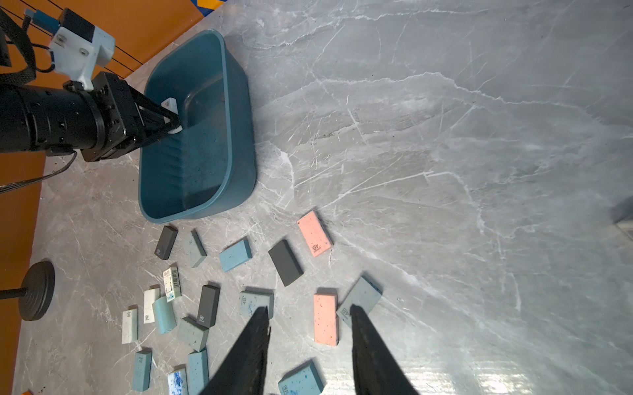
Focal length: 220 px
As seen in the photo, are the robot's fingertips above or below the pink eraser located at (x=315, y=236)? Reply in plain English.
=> The robot's fingertips appear below the pink eraser located at (x=315, y=236) in the photo.
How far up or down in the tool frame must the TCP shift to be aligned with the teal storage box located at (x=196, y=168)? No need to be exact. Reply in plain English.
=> In the gripper's frame, the vertical correction needed to align with the teal storage box located at (x=196, y=168) is 4 cm down.
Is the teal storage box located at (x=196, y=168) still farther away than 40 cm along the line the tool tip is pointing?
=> nope
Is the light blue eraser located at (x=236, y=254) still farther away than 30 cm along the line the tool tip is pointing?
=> nope
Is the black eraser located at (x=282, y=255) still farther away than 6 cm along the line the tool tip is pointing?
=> yep
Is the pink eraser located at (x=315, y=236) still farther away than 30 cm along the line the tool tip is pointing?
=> nope
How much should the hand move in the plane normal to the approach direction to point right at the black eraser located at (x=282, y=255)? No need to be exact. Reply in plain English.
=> To center the black eraser located at (x=282, y=255) on the tool axis, the gripper moves 3 cm left and 9 cm down.
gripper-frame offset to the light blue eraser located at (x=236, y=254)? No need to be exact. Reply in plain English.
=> Shift 10 cm left, 11 cm down and 16 cm forward.
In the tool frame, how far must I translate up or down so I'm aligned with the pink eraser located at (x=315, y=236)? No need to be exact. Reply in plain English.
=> In the gripper's frame, the vertical correction needed to align with the pink eraser located at (x=315, y=236) is 7 cm down.
